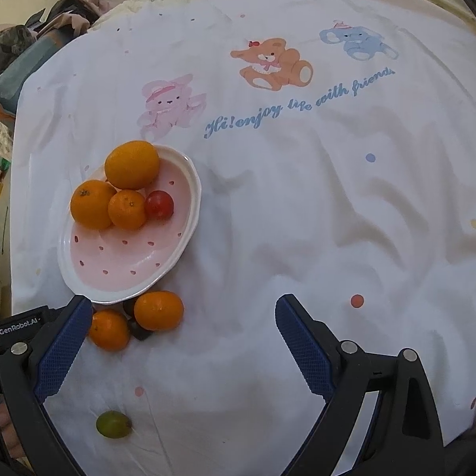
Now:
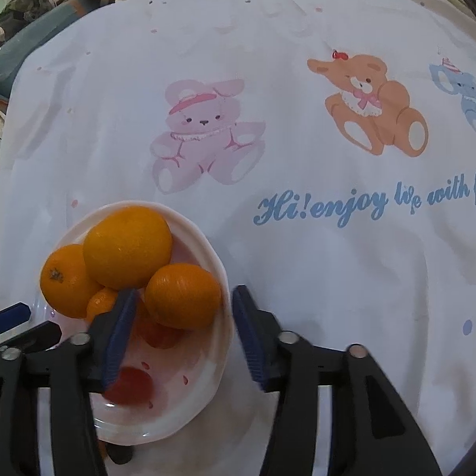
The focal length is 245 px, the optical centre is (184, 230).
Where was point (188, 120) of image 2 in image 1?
[159, 102]
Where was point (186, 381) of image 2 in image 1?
[180, 234]
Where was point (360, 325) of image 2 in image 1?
[280, 168]
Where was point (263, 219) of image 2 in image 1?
[209, 134]
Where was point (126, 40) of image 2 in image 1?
[105, 61]
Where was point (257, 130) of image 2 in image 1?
[201, 97]
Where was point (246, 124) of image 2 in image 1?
[195, 96]
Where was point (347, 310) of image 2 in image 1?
[268, 162]
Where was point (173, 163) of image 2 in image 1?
[153, 127]
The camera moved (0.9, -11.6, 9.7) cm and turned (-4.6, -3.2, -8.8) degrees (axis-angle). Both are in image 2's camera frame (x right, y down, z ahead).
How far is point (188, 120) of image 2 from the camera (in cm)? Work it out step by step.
Same point in image 1: (159, 102)
Lens distortion: too large to triangulate
Depth by eye: about 22.8 cm
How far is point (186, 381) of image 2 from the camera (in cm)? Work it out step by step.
Same point in image 1: (180, 234)
Lens distortion: too large to triangulate
Depth by eye: about 14.2 cm
